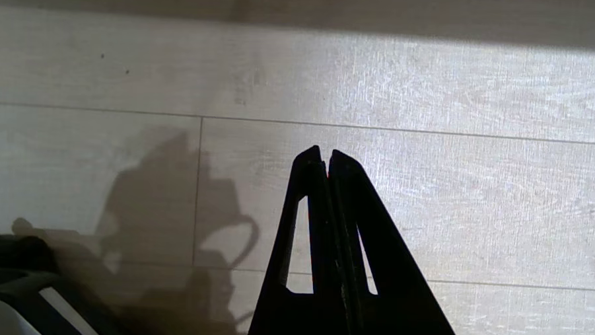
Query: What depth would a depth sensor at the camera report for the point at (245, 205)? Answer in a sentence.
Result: I'd estimate 55.3 cm.
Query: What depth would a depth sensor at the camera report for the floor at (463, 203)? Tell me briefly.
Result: Roughly 55.7 cm from the viewpoint.
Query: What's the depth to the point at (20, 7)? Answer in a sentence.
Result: That's 54.3 cm.
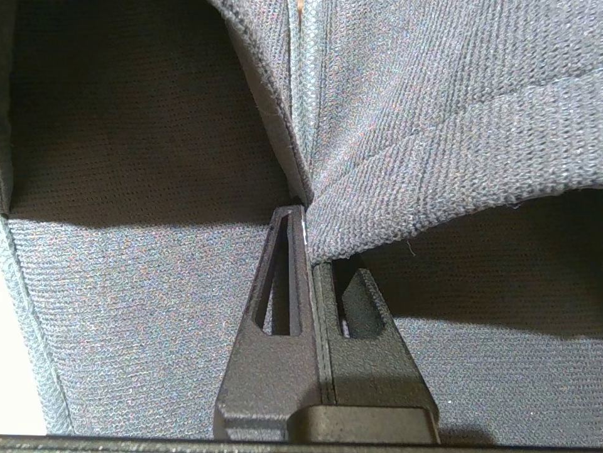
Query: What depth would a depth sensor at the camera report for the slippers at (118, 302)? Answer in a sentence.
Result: I'd estimate 16.1 cm.
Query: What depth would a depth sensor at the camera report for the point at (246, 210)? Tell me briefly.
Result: Roughly 17.0 cm from the viewpoint.
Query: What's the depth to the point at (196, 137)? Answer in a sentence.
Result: That's 16.2 cm.
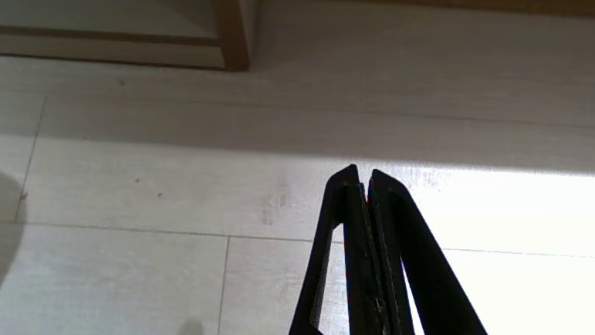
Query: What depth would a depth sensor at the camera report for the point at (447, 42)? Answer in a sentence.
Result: I'd estimate 75.9 cm.
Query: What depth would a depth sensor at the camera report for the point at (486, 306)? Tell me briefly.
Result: Roughly 61.8 cm from the viewpoint.
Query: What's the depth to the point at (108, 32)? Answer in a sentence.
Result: That's 68.6 cm.
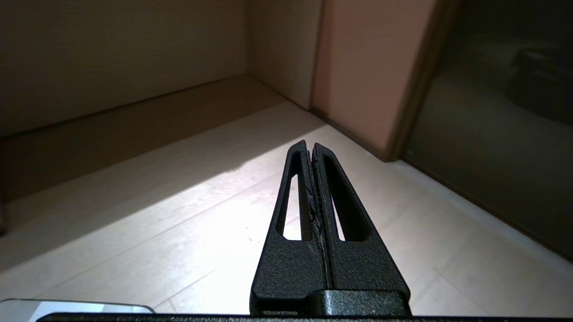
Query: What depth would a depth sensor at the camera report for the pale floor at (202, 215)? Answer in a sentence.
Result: I'd estimate 92.8 cm.
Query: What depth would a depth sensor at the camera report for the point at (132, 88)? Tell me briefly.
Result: Roughly 134.8 cm from the viewpoint.
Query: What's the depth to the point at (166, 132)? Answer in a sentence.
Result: That's 121.4 cm.
